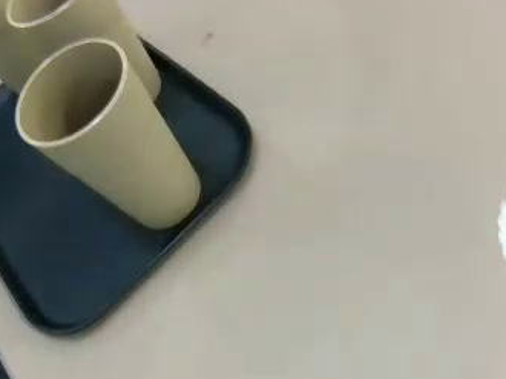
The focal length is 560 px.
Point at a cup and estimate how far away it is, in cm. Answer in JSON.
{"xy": [89, 140], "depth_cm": 32.9}
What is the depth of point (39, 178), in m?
0.536
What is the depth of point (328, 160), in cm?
44.7
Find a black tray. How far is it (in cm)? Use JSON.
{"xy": [68, 255], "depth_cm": 48.9}
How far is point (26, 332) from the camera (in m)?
0.478
